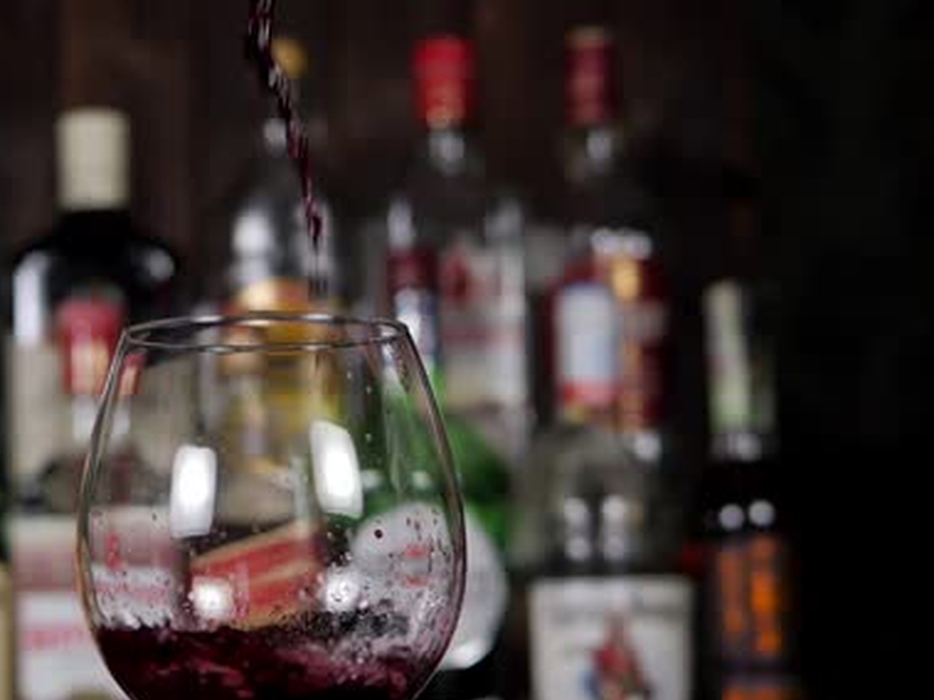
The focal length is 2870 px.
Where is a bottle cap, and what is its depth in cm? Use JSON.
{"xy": [94, 158], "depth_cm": 130.9}
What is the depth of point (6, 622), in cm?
127.3
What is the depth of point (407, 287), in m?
1.305
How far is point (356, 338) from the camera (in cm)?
89.6
